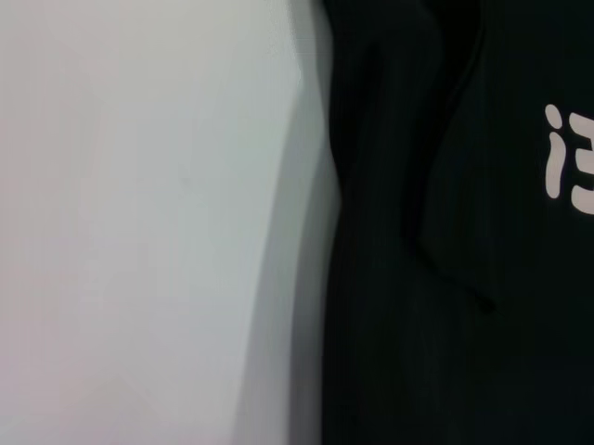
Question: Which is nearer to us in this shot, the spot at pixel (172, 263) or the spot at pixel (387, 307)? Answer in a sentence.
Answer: The spot at pixel (172, 263) is closer.

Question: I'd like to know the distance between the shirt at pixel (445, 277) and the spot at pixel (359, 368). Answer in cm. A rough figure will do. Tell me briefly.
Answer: roughly 5 cm

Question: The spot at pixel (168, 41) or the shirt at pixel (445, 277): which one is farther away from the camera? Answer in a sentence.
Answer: The shirt at pixel (445, 277) is more distant.

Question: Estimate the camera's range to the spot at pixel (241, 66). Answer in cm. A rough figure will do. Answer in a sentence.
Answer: The spot at pixel (241, 66) sits about 20 cm away.

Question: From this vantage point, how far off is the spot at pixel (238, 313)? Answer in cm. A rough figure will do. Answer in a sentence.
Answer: It's about 18 cm away.

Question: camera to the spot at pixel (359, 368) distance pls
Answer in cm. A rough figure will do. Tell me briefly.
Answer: Roughly 19 cm from the viewpoint.

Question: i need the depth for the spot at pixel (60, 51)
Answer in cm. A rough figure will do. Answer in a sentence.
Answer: I'd estimate 16 cm.

